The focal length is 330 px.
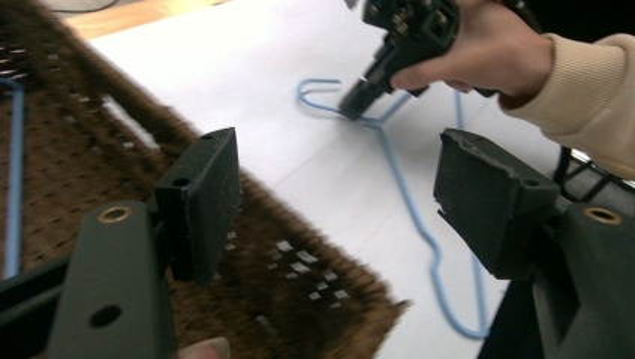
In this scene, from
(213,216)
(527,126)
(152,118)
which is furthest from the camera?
(527,126)

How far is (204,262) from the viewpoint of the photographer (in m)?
0.083

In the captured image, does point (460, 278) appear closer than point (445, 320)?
No

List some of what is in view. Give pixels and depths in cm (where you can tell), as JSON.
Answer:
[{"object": "brown woven basket", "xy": [300, 255], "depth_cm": 13.7}, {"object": "blue hanger", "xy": [405, 186]}]

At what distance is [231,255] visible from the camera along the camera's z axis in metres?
0.187

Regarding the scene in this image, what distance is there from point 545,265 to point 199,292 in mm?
201

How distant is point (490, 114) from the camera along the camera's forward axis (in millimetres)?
416

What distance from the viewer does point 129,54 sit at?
36.7 centimetres

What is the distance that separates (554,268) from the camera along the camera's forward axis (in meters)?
0.071

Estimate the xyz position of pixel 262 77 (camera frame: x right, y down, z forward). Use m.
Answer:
(-0.063, -0.121, 0.383)

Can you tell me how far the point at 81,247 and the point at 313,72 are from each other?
14.87 inches

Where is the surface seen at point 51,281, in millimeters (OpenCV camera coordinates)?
(-54, 21, 66)

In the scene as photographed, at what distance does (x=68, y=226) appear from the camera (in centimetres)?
22.9

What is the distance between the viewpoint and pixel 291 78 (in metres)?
0.390

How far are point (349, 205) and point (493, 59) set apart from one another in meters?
0.162

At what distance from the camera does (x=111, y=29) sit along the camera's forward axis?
0.417 meters

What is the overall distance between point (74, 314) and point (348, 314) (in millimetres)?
101

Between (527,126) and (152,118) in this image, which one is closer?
(152,118)
